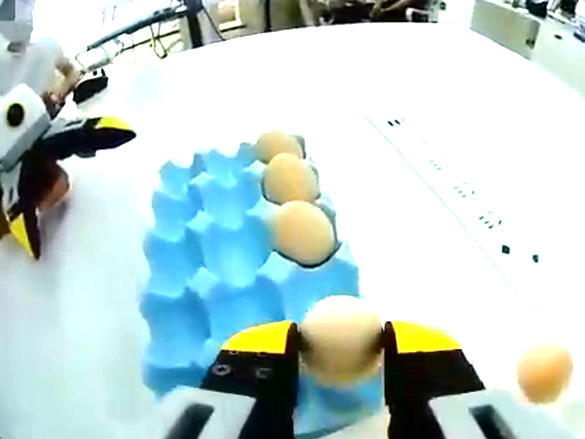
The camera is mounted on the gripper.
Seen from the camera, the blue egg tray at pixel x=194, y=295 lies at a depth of 7 inches.
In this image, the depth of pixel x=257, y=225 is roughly 8 inches.
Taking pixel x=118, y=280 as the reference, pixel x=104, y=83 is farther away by 12 inches.
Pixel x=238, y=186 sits 9 inches from the camera.
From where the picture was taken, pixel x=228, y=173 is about 10 inches away.
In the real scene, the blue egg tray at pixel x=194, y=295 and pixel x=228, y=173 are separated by 5 inches, point to point.
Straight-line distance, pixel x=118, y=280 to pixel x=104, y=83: 21 inches.
